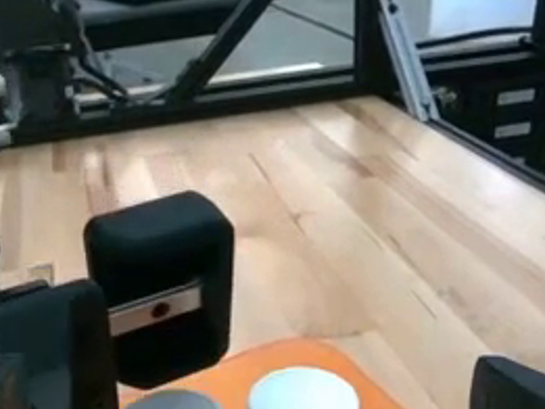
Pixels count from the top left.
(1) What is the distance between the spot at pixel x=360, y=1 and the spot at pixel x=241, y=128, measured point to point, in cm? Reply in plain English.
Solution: The spot at pixel x=360, y=1 and the spot at pixel x=241, y=128 are 19.5 cm apart.
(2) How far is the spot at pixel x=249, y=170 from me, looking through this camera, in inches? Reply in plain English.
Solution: The z-distance from the camera to the spot at pixel x=249, y=170 is 23.7 in.
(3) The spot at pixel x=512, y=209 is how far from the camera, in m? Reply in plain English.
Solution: In camera coordinates, the spot at pixel x=512, y=209 has a depth of 0.512 m.
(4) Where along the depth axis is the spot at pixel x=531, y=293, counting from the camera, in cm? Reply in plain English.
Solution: The spot at pixel x=531, y=293 lies at roughly 41.0 cm from the camera.
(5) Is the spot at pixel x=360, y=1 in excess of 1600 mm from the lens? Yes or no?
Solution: no
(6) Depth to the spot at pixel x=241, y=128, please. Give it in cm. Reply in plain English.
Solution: In this image, the depth of the spot at pixel x=241, y=128 is roughly 70.0 cm.
